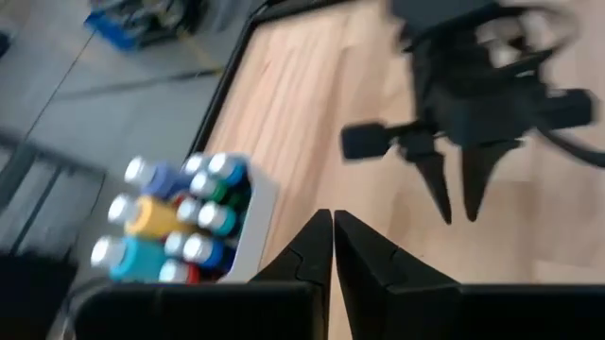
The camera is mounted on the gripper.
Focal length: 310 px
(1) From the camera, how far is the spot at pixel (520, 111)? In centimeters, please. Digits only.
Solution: 18.4
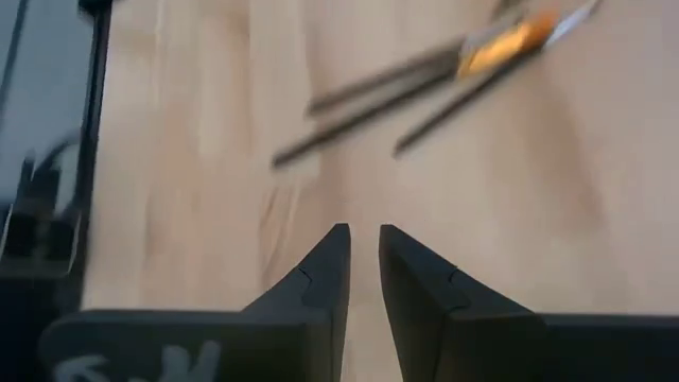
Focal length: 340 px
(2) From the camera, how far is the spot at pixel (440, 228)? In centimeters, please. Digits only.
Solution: 18.6
